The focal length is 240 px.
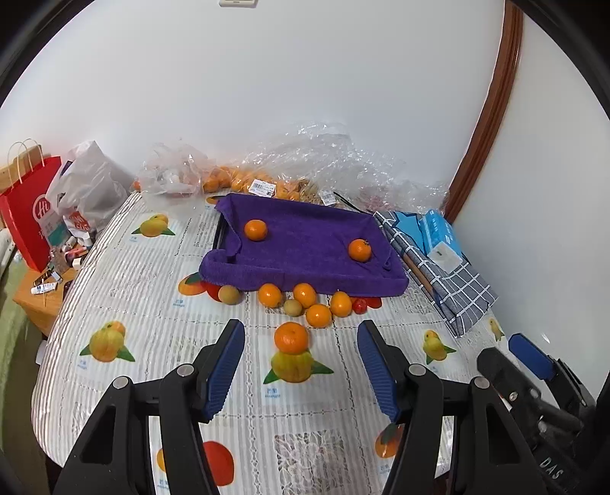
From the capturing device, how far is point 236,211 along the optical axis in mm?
441

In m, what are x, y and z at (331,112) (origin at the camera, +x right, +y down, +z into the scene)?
(0.081, -0.384, 0.499)

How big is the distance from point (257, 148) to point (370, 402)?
577mm

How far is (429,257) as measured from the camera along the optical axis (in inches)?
18.54

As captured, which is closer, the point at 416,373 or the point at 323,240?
the point at 416,373

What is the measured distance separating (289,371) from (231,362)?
0.612 feet

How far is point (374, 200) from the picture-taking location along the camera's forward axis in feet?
1.921

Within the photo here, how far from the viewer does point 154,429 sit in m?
0.162

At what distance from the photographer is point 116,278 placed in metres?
0.278

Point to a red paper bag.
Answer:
(24,213)

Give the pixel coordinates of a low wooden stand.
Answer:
(34, 300)

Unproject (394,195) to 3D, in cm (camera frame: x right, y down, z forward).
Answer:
(27.4, -19.8, 61.5)

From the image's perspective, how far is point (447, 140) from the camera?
0.553 meters

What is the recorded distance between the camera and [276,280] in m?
0.326

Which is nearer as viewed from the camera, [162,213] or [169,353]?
[169,353]

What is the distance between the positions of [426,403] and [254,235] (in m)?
0.369

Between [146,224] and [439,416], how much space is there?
1.555 feet

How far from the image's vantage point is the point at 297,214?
48.7 centimetres

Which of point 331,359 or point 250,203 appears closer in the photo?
point 331,359
